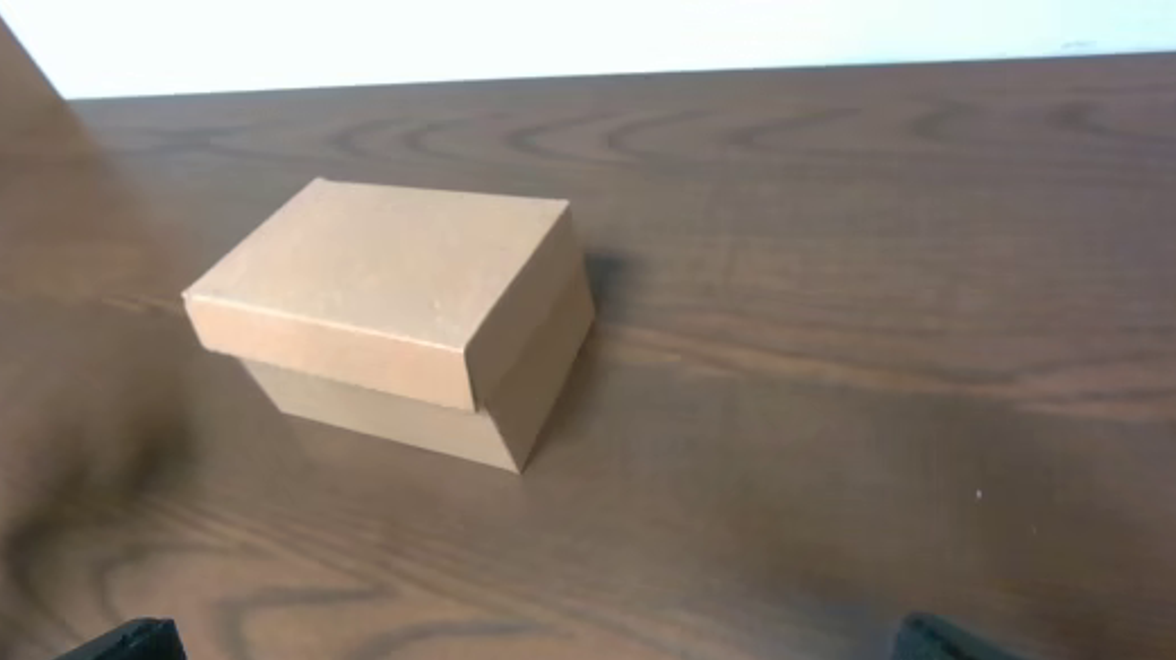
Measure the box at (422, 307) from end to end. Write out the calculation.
Physical span ≈ 22.4 cm
Opposite edges: (225, 258), (578, 346)
Span in the image = sqrt((578 - 225)^2 + (346 - 258)^2) = 364 px
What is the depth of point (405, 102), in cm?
75.2
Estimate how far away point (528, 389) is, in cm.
42.7
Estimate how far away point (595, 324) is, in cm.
50.1
